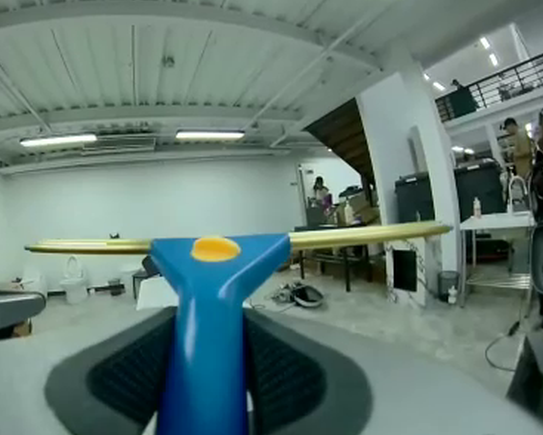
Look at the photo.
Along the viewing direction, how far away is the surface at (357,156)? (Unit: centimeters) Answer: 461 cm
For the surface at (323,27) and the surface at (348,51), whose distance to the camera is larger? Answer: The surface at (348,51)
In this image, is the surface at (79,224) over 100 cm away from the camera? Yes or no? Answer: Yes
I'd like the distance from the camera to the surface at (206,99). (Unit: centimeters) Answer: 288 cm
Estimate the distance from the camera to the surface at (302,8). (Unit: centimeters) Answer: 160 cm
